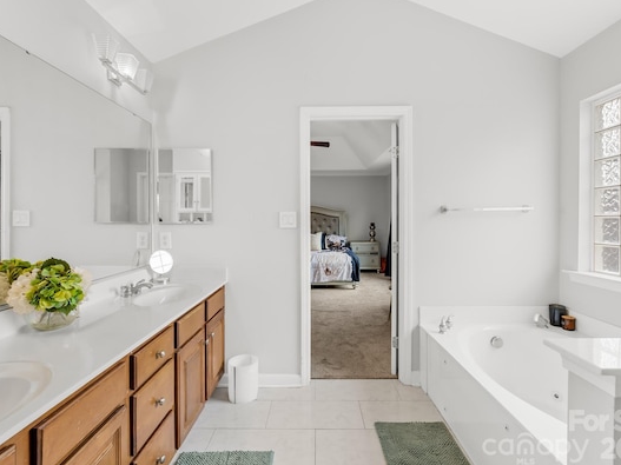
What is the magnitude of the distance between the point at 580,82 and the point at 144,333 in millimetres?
2963

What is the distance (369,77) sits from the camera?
2.42 meters

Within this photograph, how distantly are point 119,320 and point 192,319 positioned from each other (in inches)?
17.0

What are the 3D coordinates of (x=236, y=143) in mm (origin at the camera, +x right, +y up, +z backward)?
(-539, 652, -2439)

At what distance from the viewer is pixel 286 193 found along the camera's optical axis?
246 cm

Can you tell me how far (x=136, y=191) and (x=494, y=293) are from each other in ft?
8.66

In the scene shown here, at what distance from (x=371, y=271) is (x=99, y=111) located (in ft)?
21.7

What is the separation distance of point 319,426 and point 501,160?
218 cm

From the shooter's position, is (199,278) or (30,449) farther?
(199,278)

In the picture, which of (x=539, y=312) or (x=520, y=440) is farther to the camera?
(x=539, y=312)

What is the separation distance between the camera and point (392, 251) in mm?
2626

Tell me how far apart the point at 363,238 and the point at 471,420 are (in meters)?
6.36

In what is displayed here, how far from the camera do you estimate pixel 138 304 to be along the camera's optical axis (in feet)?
6.04

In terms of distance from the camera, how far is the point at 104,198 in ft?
6.36

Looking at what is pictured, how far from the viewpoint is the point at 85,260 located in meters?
1.75

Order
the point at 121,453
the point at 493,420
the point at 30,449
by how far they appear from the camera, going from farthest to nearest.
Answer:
the point at 493,420 → the point at 121,453 → the point at 30,449

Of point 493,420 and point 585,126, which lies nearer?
point 493,420

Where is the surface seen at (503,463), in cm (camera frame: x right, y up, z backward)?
(84, -100, -147)

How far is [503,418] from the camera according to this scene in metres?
1.49

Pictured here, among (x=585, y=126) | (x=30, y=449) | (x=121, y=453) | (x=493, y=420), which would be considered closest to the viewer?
(x=30, y=449)

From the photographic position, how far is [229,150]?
244cm

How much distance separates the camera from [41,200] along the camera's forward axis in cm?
145

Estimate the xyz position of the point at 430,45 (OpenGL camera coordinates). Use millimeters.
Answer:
(869, 1355, -2402)
